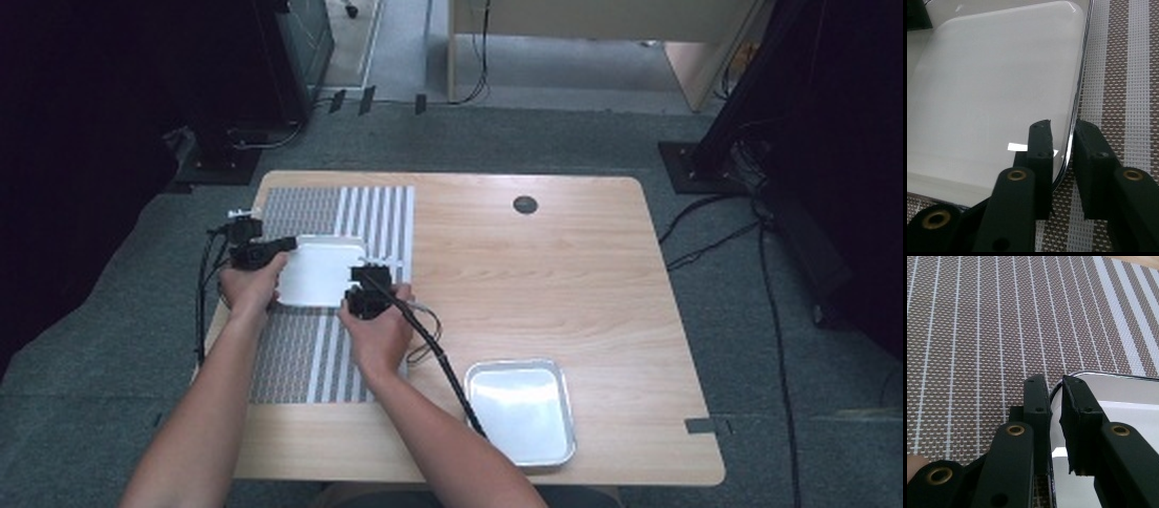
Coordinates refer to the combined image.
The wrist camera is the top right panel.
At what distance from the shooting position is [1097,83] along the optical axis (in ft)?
0.401

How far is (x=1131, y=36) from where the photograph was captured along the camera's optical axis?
0.411 ft

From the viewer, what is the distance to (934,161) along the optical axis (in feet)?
0.474

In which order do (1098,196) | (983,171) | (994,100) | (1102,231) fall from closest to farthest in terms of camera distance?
(1098,196) → (1102,231) → (983,171) → (994,100)

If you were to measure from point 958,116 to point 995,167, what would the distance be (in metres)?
0.055

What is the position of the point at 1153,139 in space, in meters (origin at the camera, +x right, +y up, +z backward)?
(0.055, -0.006, -0.101)

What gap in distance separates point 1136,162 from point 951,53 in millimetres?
159

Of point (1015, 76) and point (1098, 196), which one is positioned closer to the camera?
point (1098, 196)

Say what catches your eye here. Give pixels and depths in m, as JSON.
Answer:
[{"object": "white rectangular dish", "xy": [973, 99], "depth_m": 0.155}]

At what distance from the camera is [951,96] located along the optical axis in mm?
168

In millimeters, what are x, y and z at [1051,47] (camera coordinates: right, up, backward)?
(12, 50, -147)

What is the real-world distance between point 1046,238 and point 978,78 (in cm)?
11.3

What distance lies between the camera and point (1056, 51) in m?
0.144

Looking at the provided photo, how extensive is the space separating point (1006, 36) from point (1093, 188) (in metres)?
0.135

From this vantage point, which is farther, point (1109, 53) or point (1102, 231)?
point (1109, 53)

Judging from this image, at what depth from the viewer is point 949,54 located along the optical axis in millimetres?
186

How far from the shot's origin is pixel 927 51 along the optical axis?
0.198 metres

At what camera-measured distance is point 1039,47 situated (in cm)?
15.0
